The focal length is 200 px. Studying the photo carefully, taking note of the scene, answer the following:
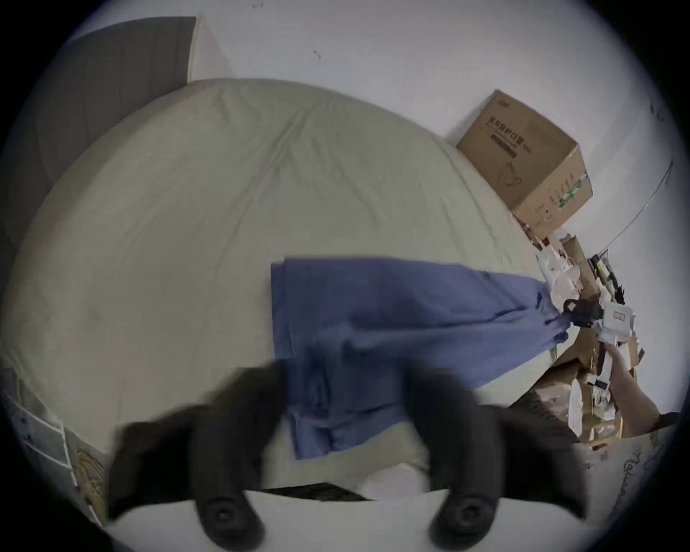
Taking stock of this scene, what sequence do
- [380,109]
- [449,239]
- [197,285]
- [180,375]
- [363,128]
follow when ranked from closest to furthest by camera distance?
[180,375], [197,285], [449,239], [363,128], [380,109]

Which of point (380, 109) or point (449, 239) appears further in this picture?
point (380, 109)

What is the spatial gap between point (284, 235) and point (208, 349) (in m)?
0.126

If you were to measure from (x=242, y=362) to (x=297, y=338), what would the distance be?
5.1 centimetres

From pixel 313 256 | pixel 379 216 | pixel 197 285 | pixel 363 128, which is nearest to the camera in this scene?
pixel 197 285

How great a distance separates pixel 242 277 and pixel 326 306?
8.0 cm

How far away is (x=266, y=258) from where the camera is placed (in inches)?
7.02

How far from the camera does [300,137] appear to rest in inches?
12.22

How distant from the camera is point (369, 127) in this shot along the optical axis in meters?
0.473

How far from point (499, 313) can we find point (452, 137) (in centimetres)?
122.4

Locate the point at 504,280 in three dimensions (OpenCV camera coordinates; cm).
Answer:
(29.6, 0.7, 30.5)

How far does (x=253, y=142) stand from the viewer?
0.261 metres

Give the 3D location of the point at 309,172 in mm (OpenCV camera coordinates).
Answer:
(-50, -147, 261)

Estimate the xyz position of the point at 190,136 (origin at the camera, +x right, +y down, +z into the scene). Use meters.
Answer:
(-0.264, -0.240, 0.227)

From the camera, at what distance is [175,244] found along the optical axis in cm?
15.0

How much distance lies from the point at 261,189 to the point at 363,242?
0.451ft

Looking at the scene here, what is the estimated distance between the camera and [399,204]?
296mm

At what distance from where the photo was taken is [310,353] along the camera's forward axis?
126 millimetres

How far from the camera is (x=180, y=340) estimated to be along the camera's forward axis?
0.396 ft

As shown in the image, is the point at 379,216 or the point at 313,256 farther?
the point at 379,216

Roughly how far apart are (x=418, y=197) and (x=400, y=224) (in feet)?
0.365

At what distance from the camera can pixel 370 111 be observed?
619 mm

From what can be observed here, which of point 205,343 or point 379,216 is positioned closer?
point 205,343
